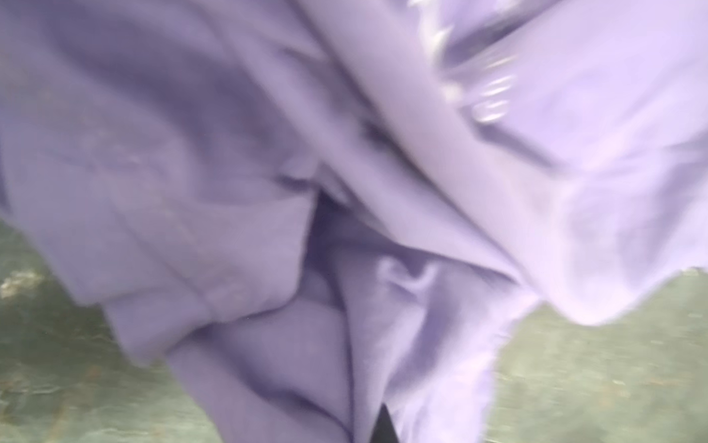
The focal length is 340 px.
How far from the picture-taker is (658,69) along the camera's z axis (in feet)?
0.553

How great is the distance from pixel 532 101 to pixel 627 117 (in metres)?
0.069

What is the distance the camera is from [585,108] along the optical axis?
0.503ft

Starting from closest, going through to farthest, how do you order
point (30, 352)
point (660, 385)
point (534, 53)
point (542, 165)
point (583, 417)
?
point (30, 352)
point (534, 53)
point (542, 165)
point (583, 417)
point (660, 385)

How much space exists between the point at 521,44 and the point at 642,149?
4.65 inches

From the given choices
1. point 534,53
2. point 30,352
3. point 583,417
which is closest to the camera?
point 30,352

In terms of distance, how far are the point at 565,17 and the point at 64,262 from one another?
17.1 centimetres

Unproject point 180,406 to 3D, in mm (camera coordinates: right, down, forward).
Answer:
(-60, 60, 116)

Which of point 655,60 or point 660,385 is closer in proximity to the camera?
point 655,60

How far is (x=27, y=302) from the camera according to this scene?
92 mm

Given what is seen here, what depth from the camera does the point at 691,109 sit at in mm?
188

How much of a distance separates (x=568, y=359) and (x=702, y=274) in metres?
0.171

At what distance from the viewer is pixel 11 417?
96mm

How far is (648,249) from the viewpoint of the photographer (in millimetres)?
166

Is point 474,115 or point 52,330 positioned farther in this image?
point 474,115

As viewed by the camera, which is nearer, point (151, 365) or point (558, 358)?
point (151, 365)

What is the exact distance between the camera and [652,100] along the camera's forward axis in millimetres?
173

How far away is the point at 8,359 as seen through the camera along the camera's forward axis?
3.66 inches

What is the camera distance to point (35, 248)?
9.1 cm

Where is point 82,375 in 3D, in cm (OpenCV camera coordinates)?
(-8.2, 4.4, 10.1)

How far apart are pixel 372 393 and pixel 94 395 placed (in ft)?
0.289

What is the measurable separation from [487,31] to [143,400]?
0.170 meters

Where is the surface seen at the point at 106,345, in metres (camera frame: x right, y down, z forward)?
(-0.076, 0.036, 0.102)
